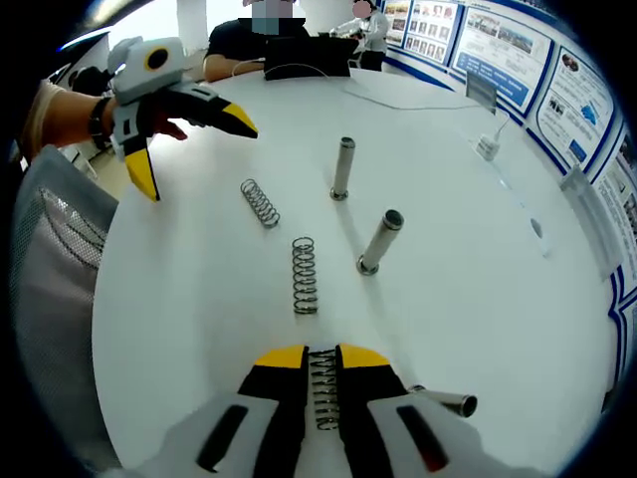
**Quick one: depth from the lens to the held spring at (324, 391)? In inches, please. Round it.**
4

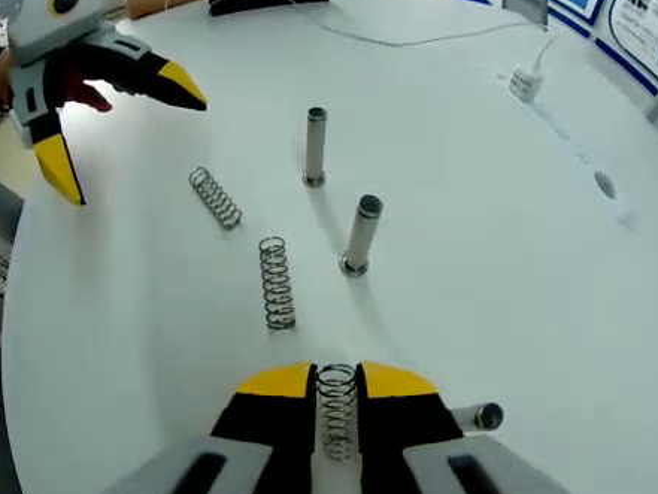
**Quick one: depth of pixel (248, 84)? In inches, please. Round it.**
11

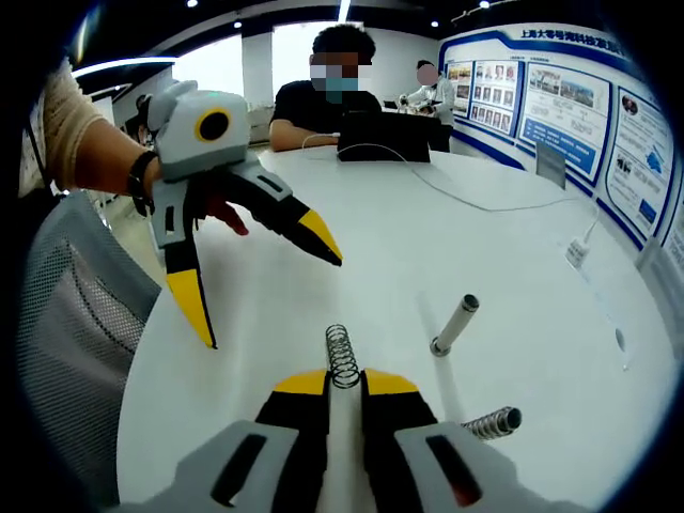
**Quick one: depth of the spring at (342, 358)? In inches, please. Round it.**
6

